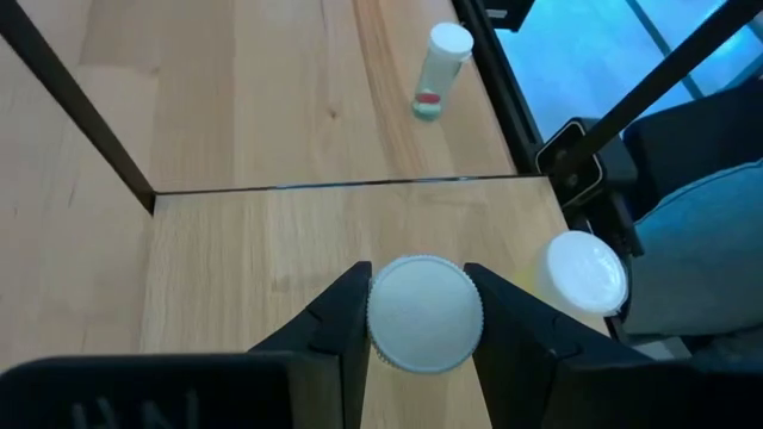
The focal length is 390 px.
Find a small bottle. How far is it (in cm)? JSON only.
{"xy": [439, 69], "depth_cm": 24.1}
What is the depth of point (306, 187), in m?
0.185
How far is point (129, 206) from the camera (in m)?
0.212
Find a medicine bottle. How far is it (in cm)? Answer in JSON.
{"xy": [425, 312], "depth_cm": 8.6}
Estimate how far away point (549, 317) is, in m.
0.073
